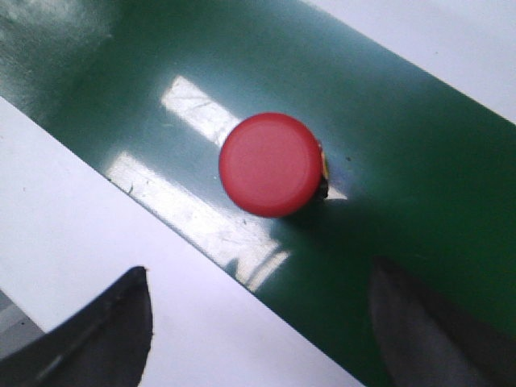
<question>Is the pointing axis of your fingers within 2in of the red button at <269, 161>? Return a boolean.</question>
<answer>true</answer>
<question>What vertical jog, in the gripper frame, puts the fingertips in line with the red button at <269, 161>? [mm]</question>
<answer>up by 36mm</answer>
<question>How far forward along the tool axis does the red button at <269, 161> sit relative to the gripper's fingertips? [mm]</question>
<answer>14mm</answer>
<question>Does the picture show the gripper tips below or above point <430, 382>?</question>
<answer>above</answer>
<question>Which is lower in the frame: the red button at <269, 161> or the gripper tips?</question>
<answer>the gripper tips</answer>
